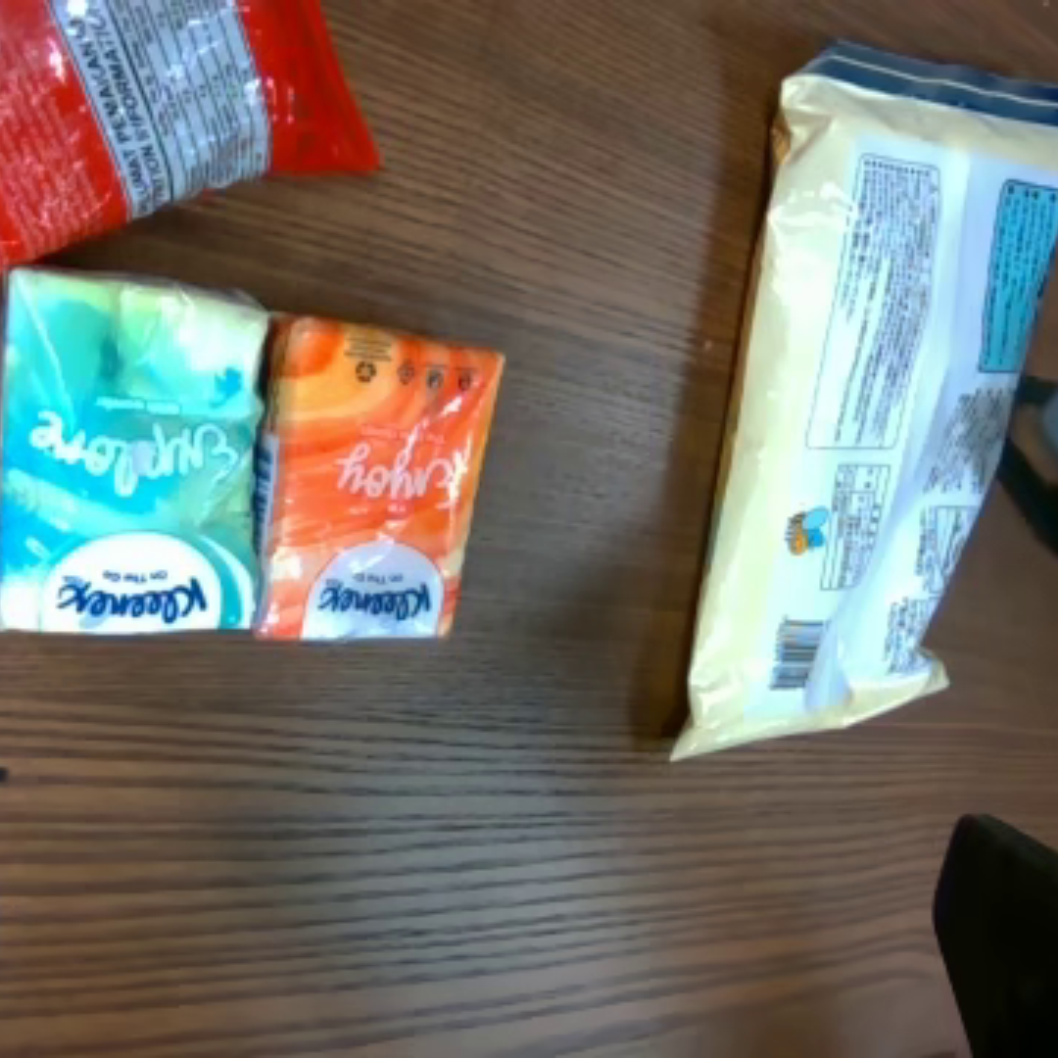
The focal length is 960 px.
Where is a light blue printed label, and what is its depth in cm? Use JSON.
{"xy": [1033, 207], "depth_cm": 29.9}
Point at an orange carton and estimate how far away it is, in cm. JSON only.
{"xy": [374, 445], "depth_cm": 21.7}
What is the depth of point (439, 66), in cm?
22.6
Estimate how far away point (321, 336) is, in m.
0.201
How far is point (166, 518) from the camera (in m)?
0.193
